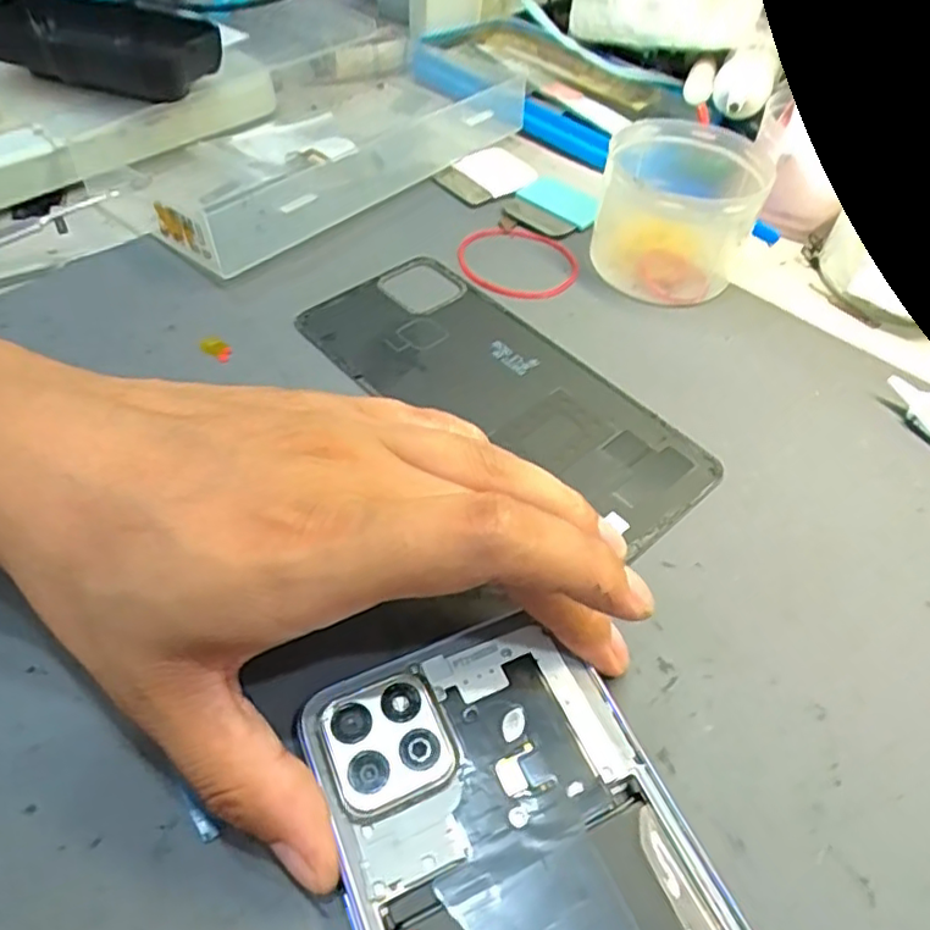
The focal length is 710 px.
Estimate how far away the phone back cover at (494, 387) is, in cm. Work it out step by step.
Opposite edges: (343, 291), (678, 518)
True size ~ 14.6 cm
Size in pixels = sqrt((678 - 343)**2 + (518 - 291)**2) = 405 px
Depth = focal length * true size / size in pixels = 710 * 14.6 / 405 = 25.6 cm
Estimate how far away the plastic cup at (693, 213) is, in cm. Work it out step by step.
Opposite edges: (679, 118), (679, 306)
True size ~ 8.0 cm
Size in pixels = 306 - 118 = 188 px
Depth = focal length * true size / size in pixels = 710 * 8.0 / 188 = 30.2 cm
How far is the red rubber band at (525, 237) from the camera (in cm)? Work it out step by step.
Opposite edges: (459, 245), (574, 283)
True size ~ 5.2 cm
Size in pixels = sqrt((574 - 459)**2 + (283 - 245)**2) = 121 px
Depth = focal length * true size / size in pixels = 710 * 5.2 / 121 = 30.5 cm
